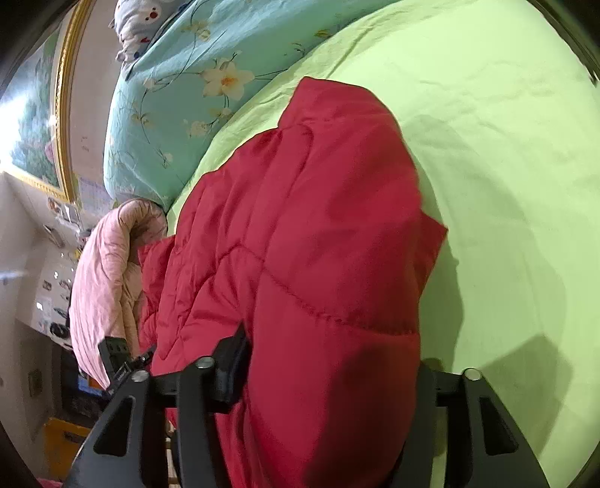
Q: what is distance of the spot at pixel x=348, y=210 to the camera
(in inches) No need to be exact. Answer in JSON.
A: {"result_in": 3}
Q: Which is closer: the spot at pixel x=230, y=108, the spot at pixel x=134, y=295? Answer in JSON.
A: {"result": "spot at pixel x=230, y=108"}
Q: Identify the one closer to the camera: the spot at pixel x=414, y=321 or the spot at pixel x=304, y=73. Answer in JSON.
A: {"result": "spot at pixel x=414, y=321"}
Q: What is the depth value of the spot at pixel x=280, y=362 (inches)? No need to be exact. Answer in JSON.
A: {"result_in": 3}
